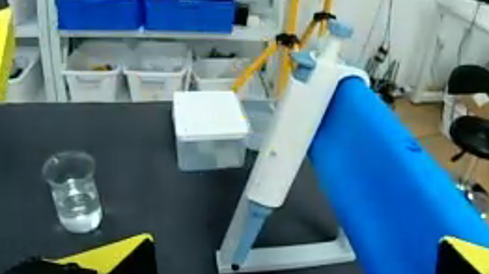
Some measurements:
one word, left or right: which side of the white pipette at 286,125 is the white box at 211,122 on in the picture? Left.
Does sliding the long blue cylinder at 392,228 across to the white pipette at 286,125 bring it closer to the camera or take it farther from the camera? Farther.
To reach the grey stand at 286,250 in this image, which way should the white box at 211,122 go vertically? Down.
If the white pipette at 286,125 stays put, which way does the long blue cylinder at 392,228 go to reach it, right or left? Left.
